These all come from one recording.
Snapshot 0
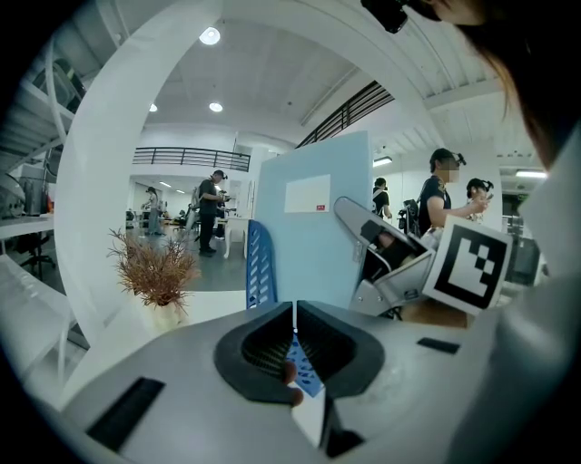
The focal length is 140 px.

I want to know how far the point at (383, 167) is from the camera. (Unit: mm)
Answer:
The point at (383, 167) appears at a camera distance of 2759 mm.
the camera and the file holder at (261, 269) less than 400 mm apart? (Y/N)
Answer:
Y
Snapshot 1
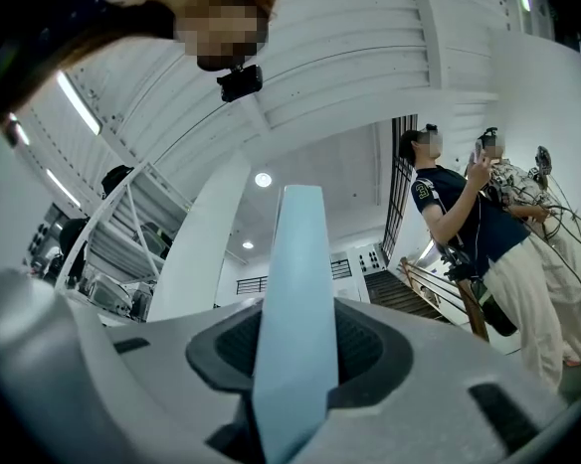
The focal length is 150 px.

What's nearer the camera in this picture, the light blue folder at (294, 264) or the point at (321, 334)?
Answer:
Of the light blue folder at (294, 264) and the point at (321, 334), the shallower in depth is the point at (321, 334).
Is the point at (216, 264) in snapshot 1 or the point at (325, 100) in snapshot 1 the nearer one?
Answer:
The point at (216, 264) in snapshot 1 and the point at (325, 100) in snapshot 1 differ in depth, and the closer of them is the point at (216, 264) in snapshot 1.
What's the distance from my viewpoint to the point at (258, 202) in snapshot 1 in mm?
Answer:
The point at (258, 202) in snapshot 1 sits 6458 mm from the camera.
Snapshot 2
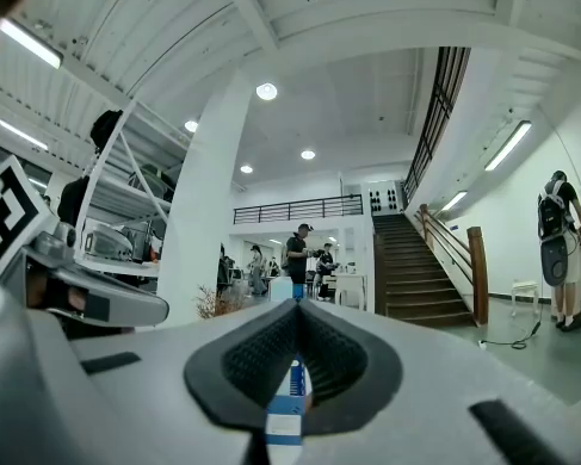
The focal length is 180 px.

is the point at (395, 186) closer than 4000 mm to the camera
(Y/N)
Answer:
N
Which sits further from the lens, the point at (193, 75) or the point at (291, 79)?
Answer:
Of the point at (291, 79) and the point at (193, 75), the one farther from the camera is the point at (291, 79).
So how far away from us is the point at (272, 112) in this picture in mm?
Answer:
From where the picture was taken, the point at (272, 112) is about 5294 mm away.
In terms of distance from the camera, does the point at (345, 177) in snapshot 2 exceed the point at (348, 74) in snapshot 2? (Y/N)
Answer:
Y
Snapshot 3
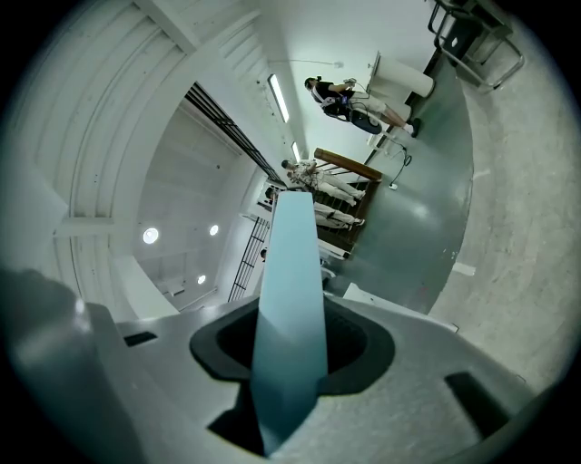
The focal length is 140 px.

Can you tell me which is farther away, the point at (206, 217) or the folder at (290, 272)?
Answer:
From the camera's viewpoint, the farther of the point at (206, 217) and the folder at (290, 272) is the point at (206, 217).
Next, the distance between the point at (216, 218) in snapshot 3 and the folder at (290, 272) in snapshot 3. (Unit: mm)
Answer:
The Euclidean distance from the point at (216, 218) in snapshot 3 to the folder at (290, 272) in snapshot 3 measures 7808 mm.
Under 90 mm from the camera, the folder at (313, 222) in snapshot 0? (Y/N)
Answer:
N
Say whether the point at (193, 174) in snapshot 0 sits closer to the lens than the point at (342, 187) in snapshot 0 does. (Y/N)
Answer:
N
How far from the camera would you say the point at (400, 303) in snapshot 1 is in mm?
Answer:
From the lens, the point at (400, 303) in snapshot 1 is about 2740 mm away.
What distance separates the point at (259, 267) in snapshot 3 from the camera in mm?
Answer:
Along the camera's viewing axis, the point at (259, 267) in snapshot 3 is 6793 mm out.
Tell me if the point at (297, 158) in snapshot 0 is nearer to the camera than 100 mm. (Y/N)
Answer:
N
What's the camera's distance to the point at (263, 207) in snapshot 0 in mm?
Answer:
The z-distance from the camera to the point at (263, 207) in snapshot 0 is 272 mm.
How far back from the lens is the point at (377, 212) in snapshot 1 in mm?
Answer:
The point at (377, 212) in snapshot 1 has a depth from the camera of 6622 mm.
